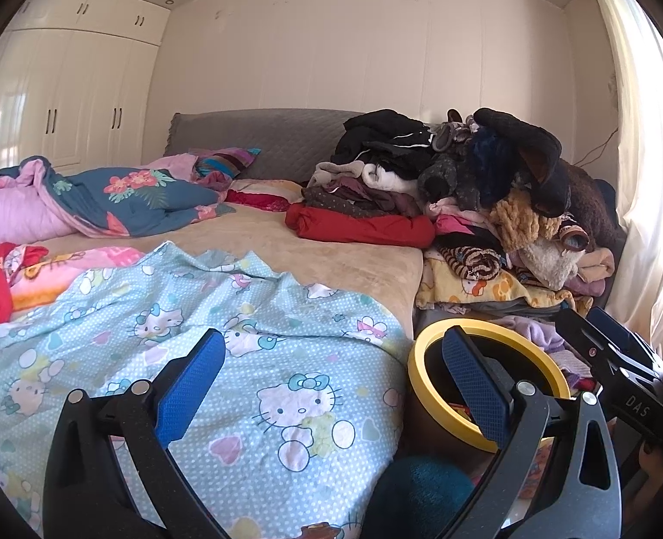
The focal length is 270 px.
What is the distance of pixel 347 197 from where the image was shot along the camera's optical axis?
988 mm

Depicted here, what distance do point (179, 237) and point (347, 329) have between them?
65.8 cm

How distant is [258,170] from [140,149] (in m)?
1.909

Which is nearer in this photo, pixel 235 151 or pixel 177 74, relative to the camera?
pixel 235 151

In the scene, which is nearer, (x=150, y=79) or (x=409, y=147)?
(x=409, y=147)

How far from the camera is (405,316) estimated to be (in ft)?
1.812

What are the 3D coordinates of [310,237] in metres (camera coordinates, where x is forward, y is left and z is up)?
(0.883, 0.070, 0.106)

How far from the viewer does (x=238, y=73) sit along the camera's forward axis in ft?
5.505

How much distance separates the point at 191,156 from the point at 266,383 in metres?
1.517

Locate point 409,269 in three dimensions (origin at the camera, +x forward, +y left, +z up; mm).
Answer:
(768, -233, -1)

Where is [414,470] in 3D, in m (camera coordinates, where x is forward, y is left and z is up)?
(0.202, -0.083, -0.203)

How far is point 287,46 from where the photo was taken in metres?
1.500

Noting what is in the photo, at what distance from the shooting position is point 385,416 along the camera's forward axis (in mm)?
280

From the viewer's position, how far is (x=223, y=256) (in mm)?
628

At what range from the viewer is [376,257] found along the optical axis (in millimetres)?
781

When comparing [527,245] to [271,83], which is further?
[271,83]

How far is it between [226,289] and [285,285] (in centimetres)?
11.3

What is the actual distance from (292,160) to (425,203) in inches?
36.90

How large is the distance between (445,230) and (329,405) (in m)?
0.843

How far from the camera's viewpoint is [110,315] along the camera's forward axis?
0.316m

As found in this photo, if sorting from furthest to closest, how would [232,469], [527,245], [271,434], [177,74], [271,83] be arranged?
[177,74] > [271,83] > [527,245] > [271,434] > [232,469]

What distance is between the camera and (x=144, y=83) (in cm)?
182.7

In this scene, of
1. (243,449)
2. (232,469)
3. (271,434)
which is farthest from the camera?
(271,434)
